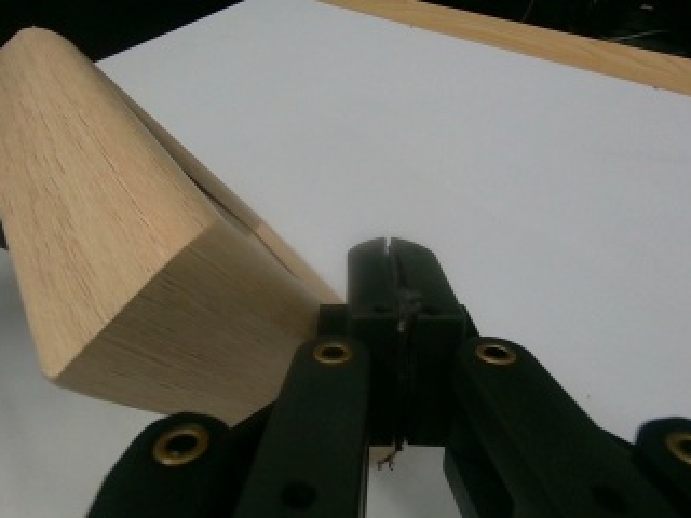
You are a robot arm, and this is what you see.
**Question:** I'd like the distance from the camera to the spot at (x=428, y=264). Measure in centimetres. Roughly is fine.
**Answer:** 10 cm from the camera.

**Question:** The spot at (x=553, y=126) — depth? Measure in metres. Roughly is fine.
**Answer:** Approximately 0.28 m.

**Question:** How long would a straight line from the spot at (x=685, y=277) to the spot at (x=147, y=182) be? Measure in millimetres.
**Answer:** I'd say 212 mm.

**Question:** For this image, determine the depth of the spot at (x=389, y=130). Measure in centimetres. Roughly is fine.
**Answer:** The camera is 29 cm from the spot at (x=389, y=130).

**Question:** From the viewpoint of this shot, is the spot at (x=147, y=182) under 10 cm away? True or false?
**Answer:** true

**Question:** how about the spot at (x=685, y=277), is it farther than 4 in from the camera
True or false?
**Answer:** true

